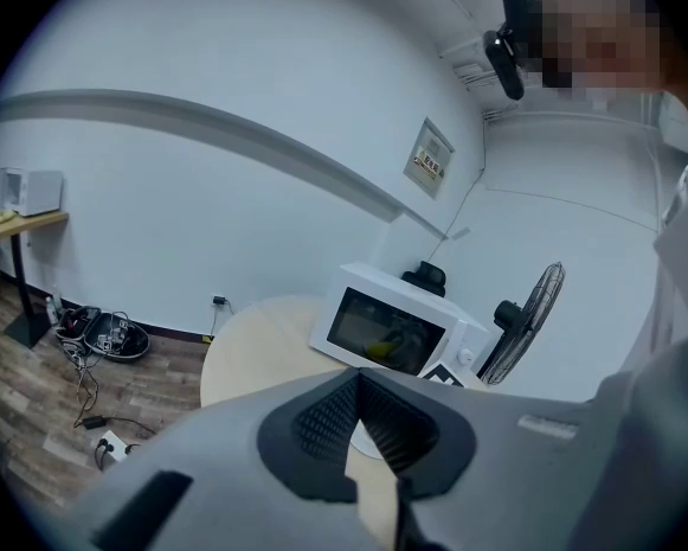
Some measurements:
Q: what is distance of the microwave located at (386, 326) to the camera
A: 0.429 meters from the camera.
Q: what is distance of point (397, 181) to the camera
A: 1.191 meters from the camera.
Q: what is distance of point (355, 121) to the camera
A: 0.924 meters from the camera.
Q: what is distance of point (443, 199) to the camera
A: 1.452 meters from the camera.
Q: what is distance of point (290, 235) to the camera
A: 1.176 meters from the camera.
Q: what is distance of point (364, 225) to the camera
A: 1.385 meters from the camera.
